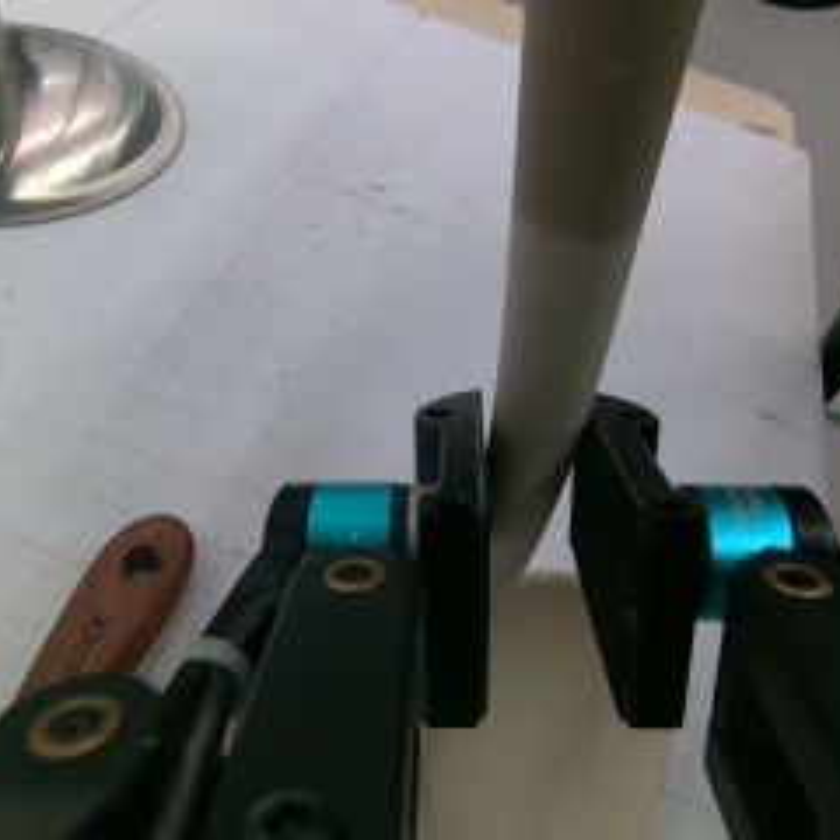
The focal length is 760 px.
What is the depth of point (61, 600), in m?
0.199
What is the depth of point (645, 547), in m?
0.075
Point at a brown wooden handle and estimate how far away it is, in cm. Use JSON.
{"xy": [113, 600], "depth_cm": 18.7}
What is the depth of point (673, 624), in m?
0.076
